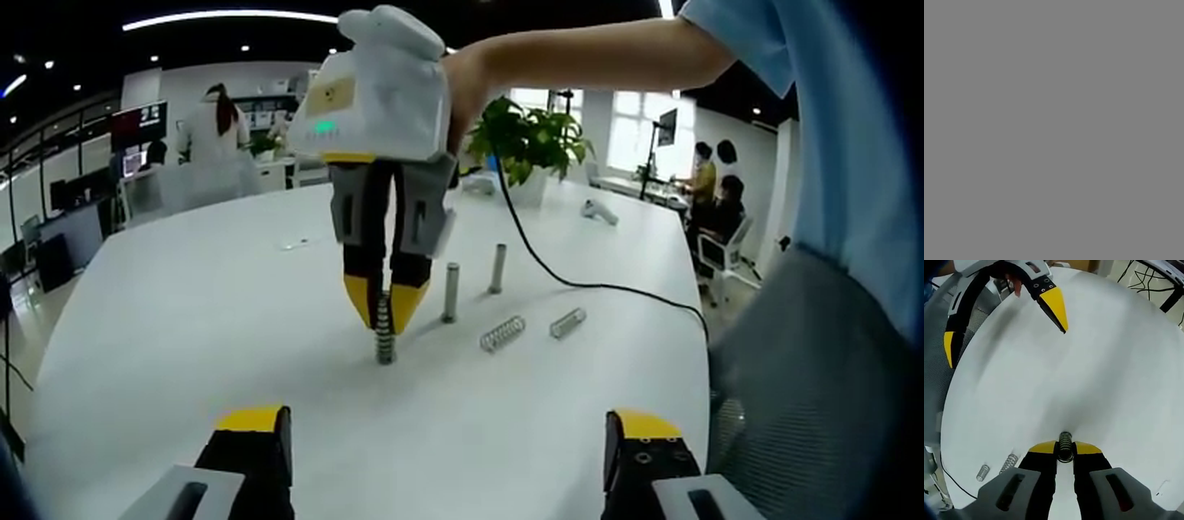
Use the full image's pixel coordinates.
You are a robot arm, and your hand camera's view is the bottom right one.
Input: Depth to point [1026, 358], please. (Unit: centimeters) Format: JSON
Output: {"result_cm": 16.6}
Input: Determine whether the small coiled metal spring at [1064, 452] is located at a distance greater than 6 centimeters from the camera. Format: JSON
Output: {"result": true}
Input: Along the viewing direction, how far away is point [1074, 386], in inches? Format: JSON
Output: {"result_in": 6.1}
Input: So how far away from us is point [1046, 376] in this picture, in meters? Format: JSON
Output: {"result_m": 0.159}
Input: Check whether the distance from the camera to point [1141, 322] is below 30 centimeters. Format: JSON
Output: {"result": true}
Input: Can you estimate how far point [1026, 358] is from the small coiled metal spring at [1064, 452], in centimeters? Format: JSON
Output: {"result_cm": 13.7}
